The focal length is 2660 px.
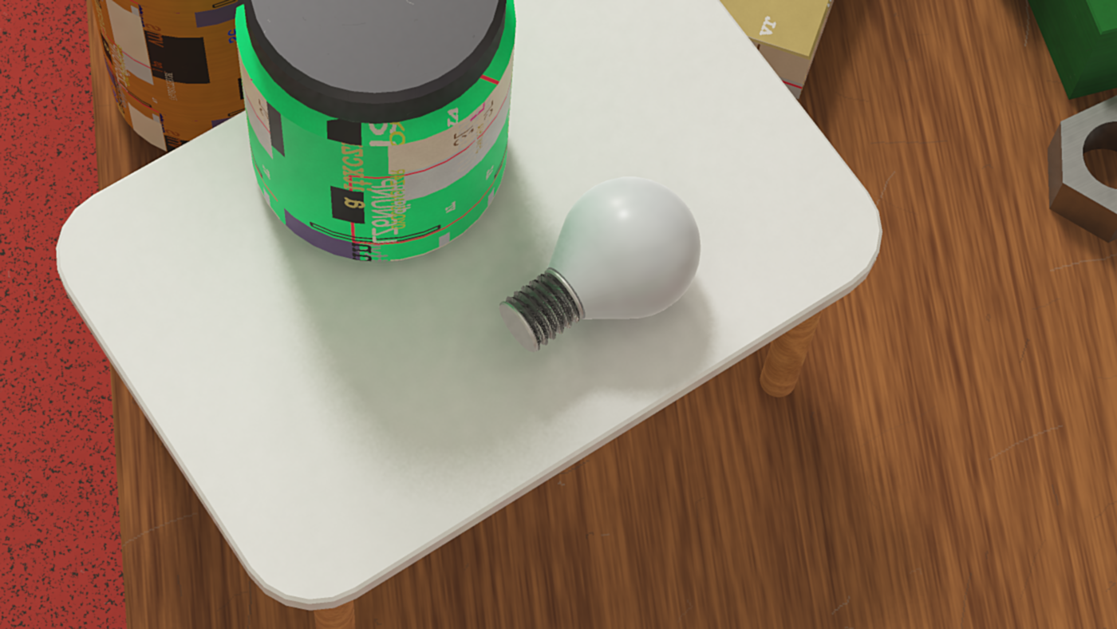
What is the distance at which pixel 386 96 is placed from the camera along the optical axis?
2.157ft

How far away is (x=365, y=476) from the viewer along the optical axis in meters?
0.72

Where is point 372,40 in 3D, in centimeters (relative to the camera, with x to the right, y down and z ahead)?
(-4.6, -6.8, 66.2)

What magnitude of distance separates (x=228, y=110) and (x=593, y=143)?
0.446 ft

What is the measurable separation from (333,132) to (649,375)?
4.79 inches

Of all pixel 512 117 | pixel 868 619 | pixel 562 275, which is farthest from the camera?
pixel 868 619

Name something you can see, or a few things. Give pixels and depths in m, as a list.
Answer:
- bulb [609, 261]: 0.712 m

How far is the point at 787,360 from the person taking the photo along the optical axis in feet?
2.69

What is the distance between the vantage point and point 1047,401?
85.4 centimetres

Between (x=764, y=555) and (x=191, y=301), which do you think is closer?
(x=191, y=301)

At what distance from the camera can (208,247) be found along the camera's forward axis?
745 millimetres

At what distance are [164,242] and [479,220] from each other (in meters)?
0.09

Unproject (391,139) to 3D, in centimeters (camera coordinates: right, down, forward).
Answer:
(-4.2, -4.4, 67.3)

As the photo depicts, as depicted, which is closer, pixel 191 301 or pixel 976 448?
pixel 191 301

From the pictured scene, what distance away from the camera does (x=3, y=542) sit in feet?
5.03

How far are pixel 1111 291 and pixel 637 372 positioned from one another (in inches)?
8.21

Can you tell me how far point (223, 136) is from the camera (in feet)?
2.49

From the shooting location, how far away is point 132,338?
734mm
